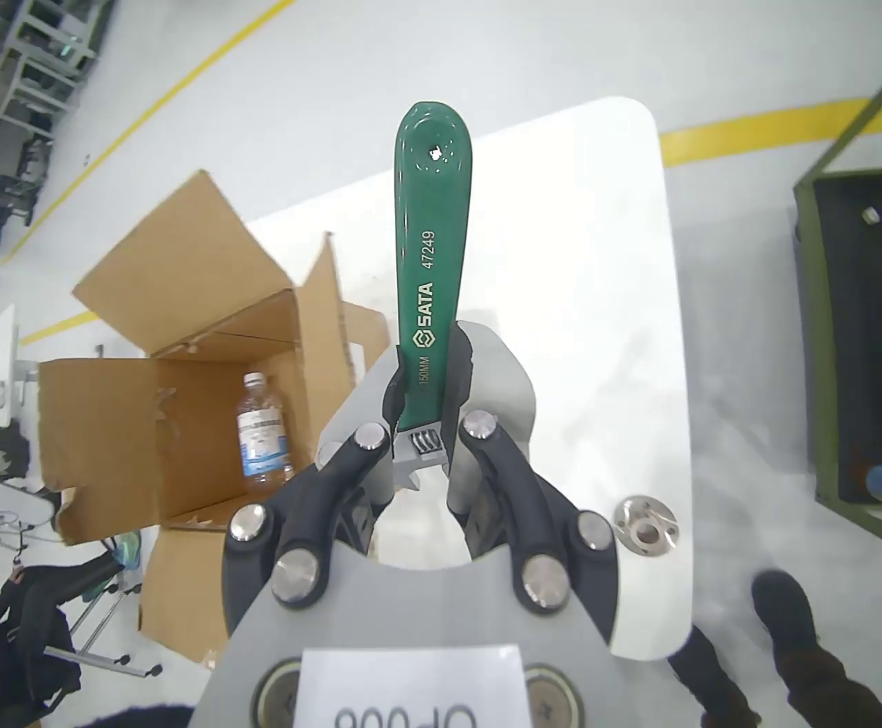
object length the green-handled wrench ... 111 mm
the green-handled wrench breadth ... 21 mm
nearer of the green-handled wrench and the bottle at (267, 469) ... the green-handled wrench
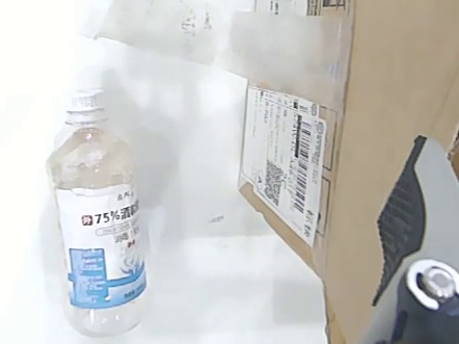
object length the bottle at (92, 164) ... 183 mm
the bottle at (92, 164) breadth ... 57 mm
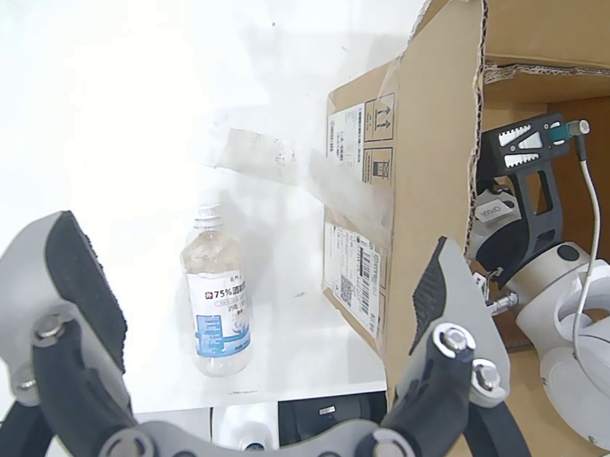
object length the white label at (216, 296) ... 88 mm
the white label at (216, 296) breadth ... 56 mm
